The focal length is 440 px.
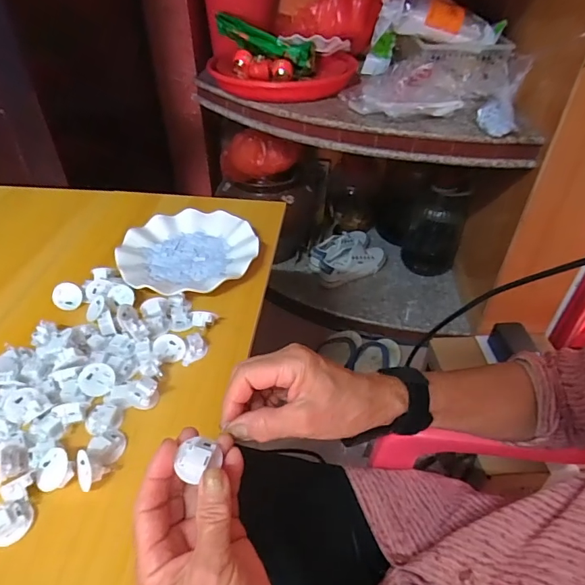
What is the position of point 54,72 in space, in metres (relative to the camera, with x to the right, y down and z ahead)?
(-0.589, -0.544, 1.090)

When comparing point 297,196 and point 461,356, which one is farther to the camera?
point 297,196

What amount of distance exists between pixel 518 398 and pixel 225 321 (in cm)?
31.6

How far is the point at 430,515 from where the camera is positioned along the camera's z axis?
447 mm

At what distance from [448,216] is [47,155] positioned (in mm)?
968

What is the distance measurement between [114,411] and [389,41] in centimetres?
105.9

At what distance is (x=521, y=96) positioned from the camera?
90.2 centimetres

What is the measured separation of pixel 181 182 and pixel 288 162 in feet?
1.14

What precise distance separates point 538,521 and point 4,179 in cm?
91.0

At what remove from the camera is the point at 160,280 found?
56.4 cm

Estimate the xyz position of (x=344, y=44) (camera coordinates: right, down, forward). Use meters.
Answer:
(0.124, -0.597, 1.060)

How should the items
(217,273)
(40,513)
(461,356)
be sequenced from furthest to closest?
1. (461,356)
2. (217,273)
3. (40,513)

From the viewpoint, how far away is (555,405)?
393 millimetres

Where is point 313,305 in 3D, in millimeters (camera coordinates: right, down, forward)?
(61, 38, 1264)

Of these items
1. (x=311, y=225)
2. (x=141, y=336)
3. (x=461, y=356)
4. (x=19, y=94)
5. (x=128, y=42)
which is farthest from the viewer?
(x=311, y=225)

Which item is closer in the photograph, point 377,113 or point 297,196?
point 377,113

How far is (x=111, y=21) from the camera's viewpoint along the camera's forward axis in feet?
3.47

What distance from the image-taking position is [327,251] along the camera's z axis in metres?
1.34

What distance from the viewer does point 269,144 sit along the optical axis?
1155 mm

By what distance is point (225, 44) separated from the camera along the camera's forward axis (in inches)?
47.24

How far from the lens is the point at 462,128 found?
0.85 m

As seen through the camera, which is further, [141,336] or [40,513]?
[141,336]

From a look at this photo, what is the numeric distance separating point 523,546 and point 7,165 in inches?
35.20
